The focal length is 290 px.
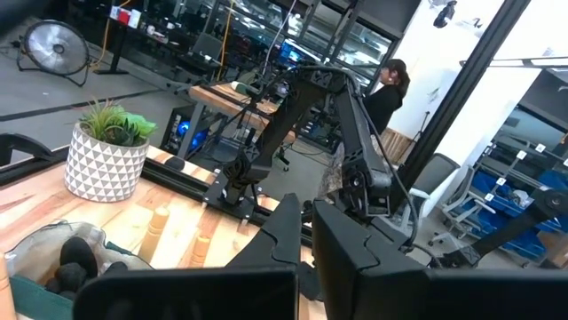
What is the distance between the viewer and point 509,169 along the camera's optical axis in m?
3.690

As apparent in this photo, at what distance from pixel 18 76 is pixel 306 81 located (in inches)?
139.58

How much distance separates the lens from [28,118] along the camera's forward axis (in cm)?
226.5

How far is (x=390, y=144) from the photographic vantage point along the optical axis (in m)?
4.405

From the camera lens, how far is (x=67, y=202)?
0.517 metres

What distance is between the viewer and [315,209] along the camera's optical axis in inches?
3.68

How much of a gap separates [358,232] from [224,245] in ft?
1.861

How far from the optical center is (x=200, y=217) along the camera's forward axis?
654 mm

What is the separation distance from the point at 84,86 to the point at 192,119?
2.213 meters

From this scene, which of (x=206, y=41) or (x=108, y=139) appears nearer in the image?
(x=108, y=139)

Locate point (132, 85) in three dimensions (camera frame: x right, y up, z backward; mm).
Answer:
(-2186, 1098, -4078)

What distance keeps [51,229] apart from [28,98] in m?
3.126

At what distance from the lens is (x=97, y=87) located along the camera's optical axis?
3.436 meters

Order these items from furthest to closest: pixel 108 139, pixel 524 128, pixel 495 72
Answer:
pixel 524 128 → pixel 495 72 → pixel 108 139

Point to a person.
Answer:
(387, 87)

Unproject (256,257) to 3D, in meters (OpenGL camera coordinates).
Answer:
(-0.007, -0.021, -0.063)

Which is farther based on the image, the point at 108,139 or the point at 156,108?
the point at 156,108

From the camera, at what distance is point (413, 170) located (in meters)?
0.655
